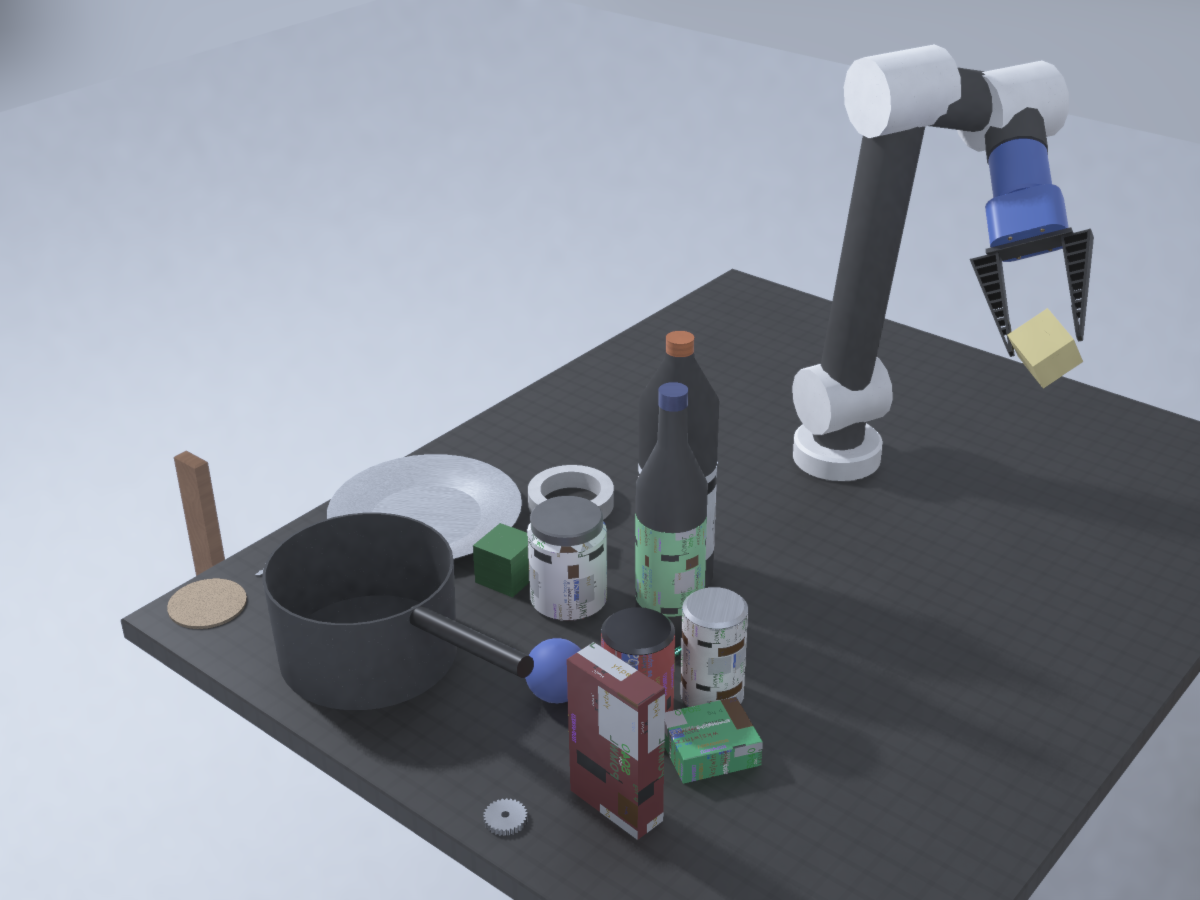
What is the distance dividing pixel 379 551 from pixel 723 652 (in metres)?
0.427

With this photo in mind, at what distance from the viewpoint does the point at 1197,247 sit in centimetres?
468.9

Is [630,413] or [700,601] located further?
[630,413]

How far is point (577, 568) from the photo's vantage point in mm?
1649

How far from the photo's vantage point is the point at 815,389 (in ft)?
6.185

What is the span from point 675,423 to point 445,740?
1.304 feet

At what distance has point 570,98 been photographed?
233.79 inches

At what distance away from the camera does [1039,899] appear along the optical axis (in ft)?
8.226

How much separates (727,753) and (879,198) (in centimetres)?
65.4

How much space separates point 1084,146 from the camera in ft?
17.828

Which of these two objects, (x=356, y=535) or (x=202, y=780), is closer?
(x=356, y=535)

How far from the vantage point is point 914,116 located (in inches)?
64.08

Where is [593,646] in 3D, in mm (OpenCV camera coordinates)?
(-6, 182, 1394)

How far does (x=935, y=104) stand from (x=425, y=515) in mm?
773

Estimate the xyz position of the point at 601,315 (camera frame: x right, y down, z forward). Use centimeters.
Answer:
(0.4, -38.7, 433.9)

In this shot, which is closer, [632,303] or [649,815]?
[649,815]

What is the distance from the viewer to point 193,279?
457.3cm
